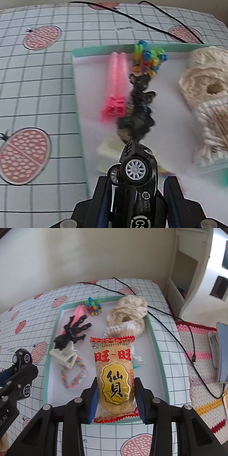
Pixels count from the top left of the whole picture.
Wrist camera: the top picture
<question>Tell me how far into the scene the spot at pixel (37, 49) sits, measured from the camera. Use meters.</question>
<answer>0.339 meters</answer>
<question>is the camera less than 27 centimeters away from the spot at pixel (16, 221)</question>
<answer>yes</answer>
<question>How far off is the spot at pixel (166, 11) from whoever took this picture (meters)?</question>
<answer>0.440 meters</answer>
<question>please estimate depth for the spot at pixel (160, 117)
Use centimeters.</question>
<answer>27.4 centimeters</answer>
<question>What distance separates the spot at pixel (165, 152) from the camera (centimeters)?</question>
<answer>24.6 centimeters</answer>
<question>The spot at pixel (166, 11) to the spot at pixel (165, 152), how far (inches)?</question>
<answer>13.1 inches</answer>
